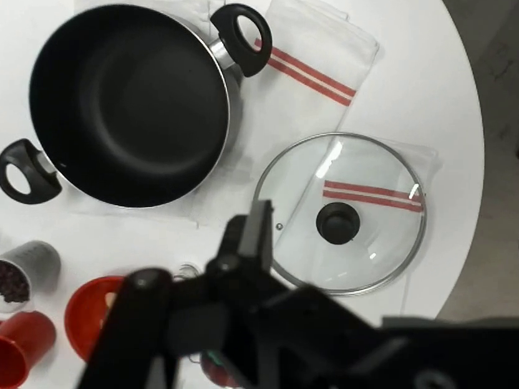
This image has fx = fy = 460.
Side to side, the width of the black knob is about six centimetres.
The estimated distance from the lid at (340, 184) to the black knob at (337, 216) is six centimetres.
